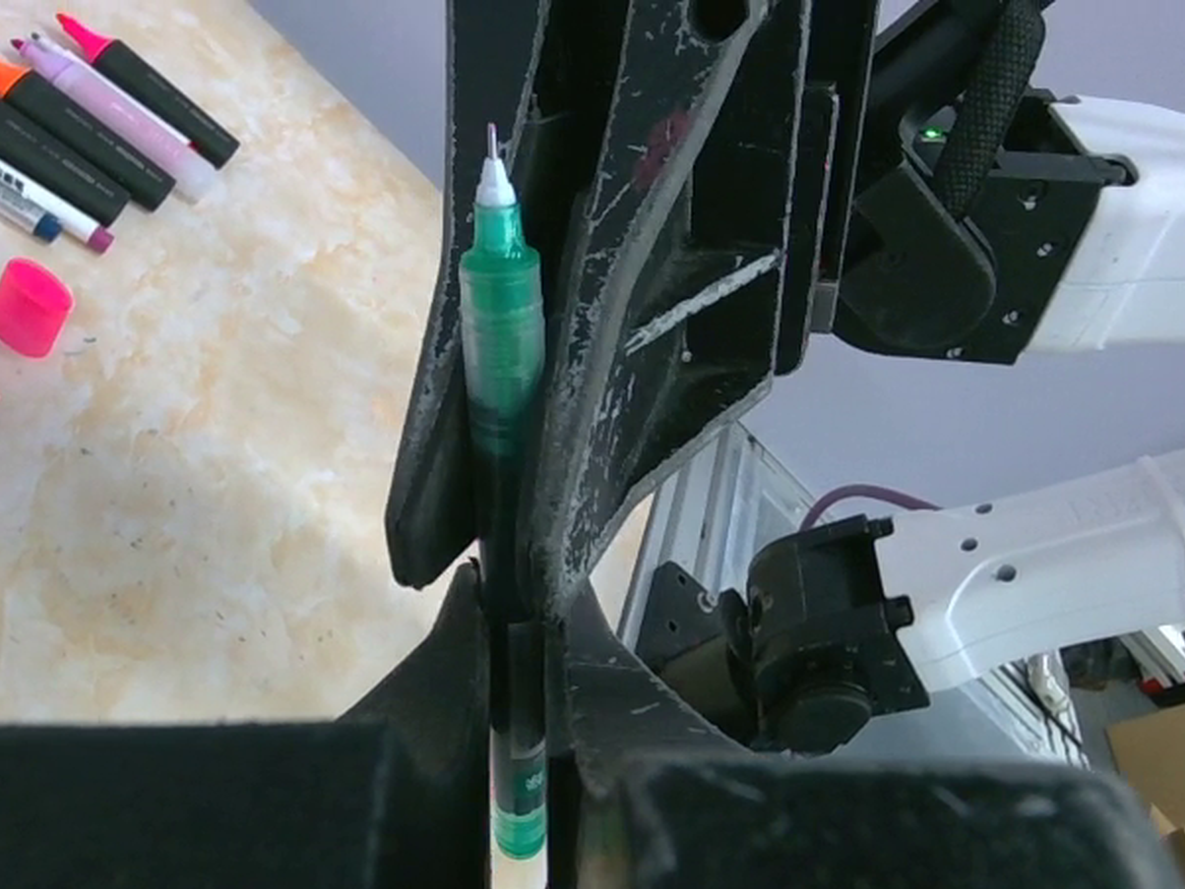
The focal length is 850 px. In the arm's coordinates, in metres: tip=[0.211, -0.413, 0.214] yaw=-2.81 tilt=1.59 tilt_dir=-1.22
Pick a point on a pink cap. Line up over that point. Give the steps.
Pink cap: pixel (30, 305)
Going straight down, the gripper lands at: (527, 582)
Gap right in the image: about -0.103 m
Gap up in the image: about 0.165 m
Image right, in the arm's axes = (cos(yaw), sin(yaw)) = (cos(-2.81), sin(-2.81)) = (-0.946, -0.326)
Image up, in the arm's axes = (-sin(yaw), cos(yaw)) = (0.326, -0.946)
Move = gap right * image right + gap up * image up = -0.103 * (-0.946, -0.326) + 0.165 * (0.326, -0.946) = (0.151, -0.123) m
Target = tip + move = (0.211, -0.413) + (0.151, -0.123) = (0.362, -0.536) m
Length of the move = sqrt(0.151^2 + (-0.123)^2) = 0.195 m
Lined up before the move (within 0.02 m)? 0.195 >= 0.02, so no
